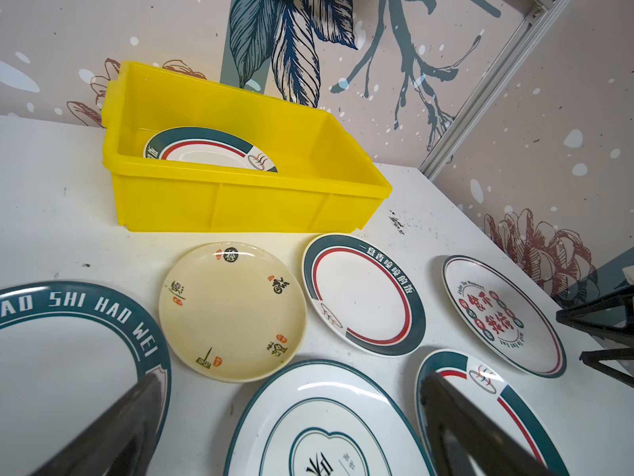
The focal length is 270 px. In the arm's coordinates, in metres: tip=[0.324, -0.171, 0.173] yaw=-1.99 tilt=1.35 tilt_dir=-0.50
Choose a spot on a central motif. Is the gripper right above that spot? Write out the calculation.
Central motif: pixel (325, 460)
Going straight down, the gripper lands: below the picture
Error right in the picture ≈ 0.088 m
Error up in the picture ≈ 0.015 m
Picture right, in the arm's axes = (cos(yaw), sin(yaw)) = (cos(-1.99), sin(-1.99)) = (-0.407, -0.913)
Picture up, in the arm's axes = (-sin(yaw), cos(yaw)) = (0.913, -0.407)
Move = error right * picture right + error up * picture up = 0.088 * (-0.407, -0.913) + 0.015 * (0.913, -0.407) = (-0.022, -0.086) m
Target = tip + move = (0.324, -0.171) + (-0.022, -0.086) = (0.302, -0.257) m
Length of the move = sqrt((-0.022)^2 + (-0.086)^2) = 0.089 m
Lined up (within 0.02 m)? 0.089 >= 0.02, so no
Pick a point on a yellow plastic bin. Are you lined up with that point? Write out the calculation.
Yellow plastic bin: pixel (240, 201)
Going straight down, the gripper lands: below the picture
Error right in the picture ≈ -0.024 m
Error up in the picture ≈ 0.232 m
Picture right, in the arm's axes = (cos(yaw), sin(yaw)) = (cos(-1.99), sin(-1.99)) = (-0.407, -0.913)
Picture up, in the arm's axes = (-sin(yaw), cos(yaw)) = (0.913, -0.407)
Move = error right * picture right + error up * picture up = -0.024 * (-0.407, -0.913) + 0.232 * (0.913, -0.407) = (0.222, -0.073) m
Target = tip + move = (0.324, -0.171) + (0.222, -0.073) = (0.546, -0.244) m
Length of the move = sqrt(0.222^2 + (-0.073)^2) = 0.234 m
Lined up (within 0.02 m)? 0.234 >= 0.02, so no
